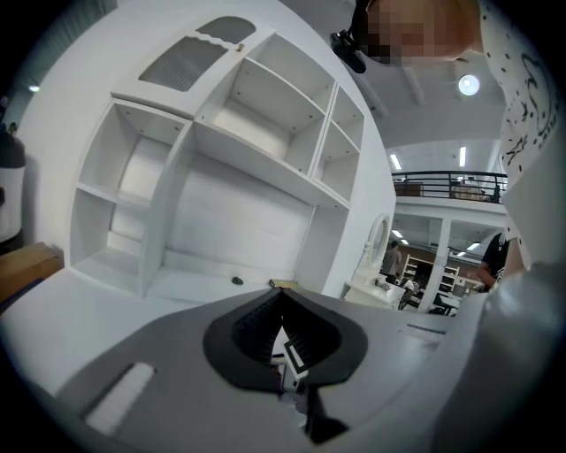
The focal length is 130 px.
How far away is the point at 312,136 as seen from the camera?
493mm

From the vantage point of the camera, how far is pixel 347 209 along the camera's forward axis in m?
0.609

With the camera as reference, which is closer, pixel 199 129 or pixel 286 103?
pixel 199 129

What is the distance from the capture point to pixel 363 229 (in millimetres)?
1205

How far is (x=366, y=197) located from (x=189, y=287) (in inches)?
57.45

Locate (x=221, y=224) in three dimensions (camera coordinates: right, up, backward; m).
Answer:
(-0.271, -0.001, -0.561)

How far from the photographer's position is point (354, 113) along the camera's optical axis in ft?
2.044

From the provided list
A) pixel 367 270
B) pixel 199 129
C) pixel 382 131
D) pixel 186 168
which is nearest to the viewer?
pixel 199 129

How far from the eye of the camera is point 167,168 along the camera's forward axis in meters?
0.246

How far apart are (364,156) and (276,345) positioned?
1.480 metres

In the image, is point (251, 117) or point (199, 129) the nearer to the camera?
point (199, 129)

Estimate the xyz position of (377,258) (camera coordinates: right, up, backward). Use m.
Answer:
(1.328, -0.491, -1.615)

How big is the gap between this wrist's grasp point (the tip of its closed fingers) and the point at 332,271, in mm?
579

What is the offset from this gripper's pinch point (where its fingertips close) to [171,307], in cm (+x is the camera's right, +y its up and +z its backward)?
(-32.2, -18.2, -16.3)

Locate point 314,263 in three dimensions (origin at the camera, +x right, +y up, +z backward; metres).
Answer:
(0.170, -0.211, -0.690)

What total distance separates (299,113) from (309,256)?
0.720 metres

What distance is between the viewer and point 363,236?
124.1 cm

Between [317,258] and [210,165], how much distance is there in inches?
26.87

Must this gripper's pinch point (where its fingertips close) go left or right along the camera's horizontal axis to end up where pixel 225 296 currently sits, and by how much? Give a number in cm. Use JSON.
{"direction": "left", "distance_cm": 21.5}

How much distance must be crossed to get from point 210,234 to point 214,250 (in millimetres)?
79

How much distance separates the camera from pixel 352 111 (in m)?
0.615

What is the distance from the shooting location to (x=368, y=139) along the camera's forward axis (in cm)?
109.2

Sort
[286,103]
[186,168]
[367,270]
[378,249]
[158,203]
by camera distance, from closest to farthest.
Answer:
[158,203] → [186,168] → [286,103] → [367,270] → [378,249]

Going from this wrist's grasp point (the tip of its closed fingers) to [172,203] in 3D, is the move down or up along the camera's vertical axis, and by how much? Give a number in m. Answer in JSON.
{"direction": "up", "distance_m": 0.122}

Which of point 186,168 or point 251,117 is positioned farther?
point 251,117

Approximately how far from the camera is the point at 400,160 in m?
3.656

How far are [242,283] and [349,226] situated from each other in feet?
3.045
